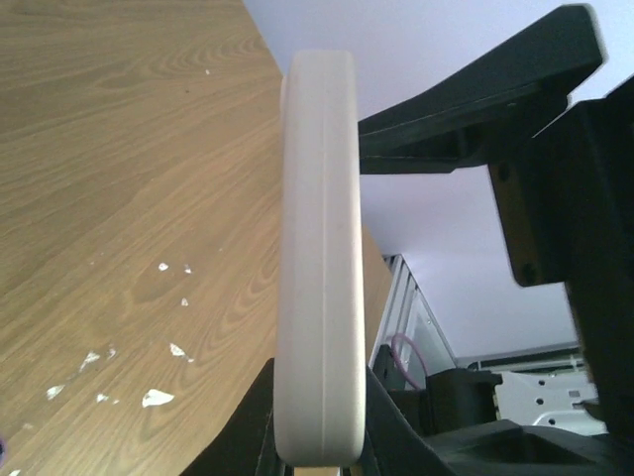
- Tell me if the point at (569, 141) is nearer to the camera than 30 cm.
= yep
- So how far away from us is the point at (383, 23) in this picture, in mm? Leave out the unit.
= 514
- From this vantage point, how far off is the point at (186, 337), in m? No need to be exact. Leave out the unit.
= 0.29
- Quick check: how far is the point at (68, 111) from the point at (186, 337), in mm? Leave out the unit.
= 177
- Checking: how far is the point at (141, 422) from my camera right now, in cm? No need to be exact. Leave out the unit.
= 24
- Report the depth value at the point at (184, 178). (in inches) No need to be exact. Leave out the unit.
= 13
